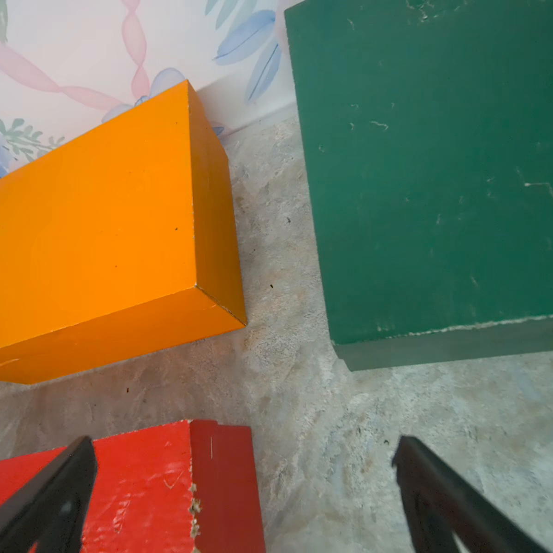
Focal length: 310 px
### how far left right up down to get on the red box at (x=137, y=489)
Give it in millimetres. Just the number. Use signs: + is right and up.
(-75, -113)

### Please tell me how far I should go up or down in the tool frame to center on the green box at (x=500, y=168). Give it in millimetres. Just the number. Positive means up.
+58

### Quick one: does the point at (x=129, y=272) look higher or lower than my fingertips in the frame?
Higher

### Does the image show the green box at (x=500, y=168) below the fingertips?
No

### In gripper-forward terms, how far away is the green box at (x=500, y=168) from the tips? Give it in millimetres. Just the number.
142

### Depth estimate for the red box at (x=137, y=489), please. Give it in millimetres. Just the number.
197

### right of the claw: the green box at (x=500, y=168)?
Yes

